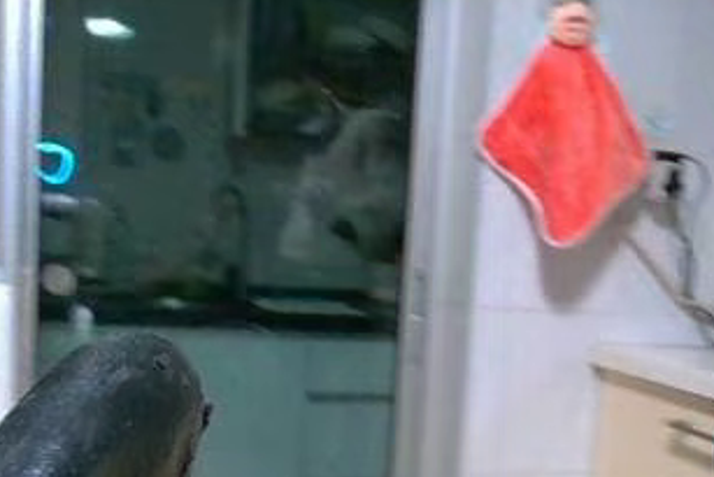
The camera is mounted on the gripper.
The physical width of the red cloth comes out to 19 centimetres.
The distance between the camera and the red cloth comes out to 127 centimetres.
